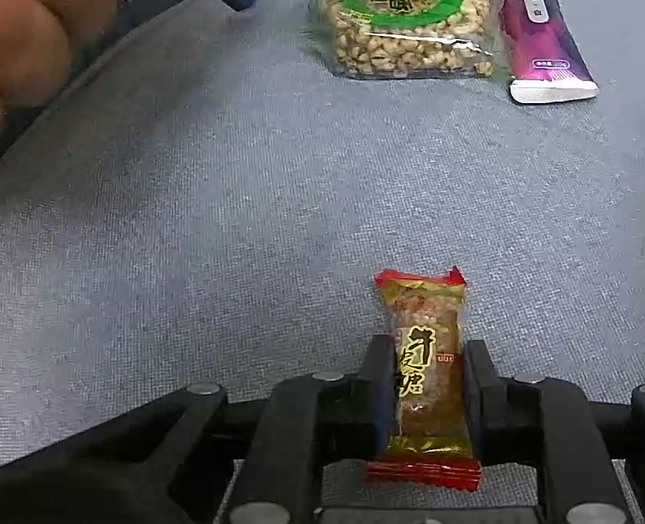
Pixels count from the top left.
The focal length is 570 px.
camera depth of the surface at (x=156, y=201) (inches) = 8.6
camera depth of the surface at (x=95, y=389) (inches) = 7.0
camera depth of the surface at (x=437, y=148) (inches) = 8.6
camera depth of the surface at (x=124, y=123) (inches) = 9.6
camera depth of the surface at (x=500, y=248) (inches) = 7.5
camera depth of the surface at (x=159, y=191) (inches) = 8.7
